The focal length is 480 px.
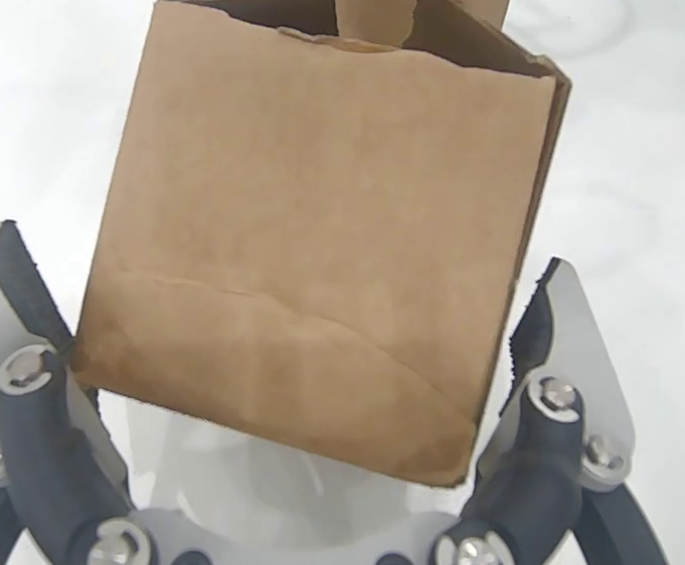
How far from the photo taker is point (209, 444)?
159 mm

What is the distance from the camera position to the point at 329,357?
0.10m

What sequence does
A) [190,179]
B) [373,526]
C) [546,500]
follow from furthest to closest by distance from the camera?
[373,526] → [190,179] → [546,500]

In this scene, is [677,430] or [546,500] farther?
[677,430]

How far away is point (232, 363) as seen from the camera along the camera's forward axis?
9.5 centimetres

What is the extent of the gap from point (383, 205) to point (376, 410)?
0.131 ft

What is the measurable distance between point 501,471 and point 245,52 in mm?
86

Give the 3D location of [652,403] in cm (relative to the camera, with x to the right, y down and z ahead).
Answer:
(10.5, 4.1, 17.3)

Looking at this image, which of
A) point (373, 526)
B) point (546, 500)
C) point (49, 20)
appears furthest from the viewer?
point (49, 20)

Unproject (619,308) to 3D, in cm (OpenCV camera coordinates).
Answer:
(10.2, 0.9, 18.6)

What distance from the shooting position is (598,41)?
23.8cm

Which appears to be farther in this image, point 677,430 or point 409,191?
point 677,430

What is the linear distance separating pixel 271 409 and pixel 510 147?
69mm

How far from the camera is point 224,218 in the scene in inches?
3.76

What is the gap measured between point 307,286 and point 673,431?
14.7cm

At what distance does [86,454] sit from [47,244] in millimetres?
142

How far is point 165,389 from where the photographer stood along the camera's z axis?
0.312 ft

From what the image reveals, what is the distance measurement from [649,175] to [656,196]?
0.01m

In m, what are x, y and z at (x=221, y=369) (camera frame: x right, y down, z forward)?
(-0.024, 0.017, 0.095)

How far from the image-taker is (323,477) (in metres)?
0.16

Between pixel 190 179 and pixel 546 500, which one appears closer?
pixel 546 500

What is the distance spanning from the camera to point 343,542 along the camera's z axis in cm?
15.1

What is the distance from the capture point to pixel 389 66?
9.0 centimetres
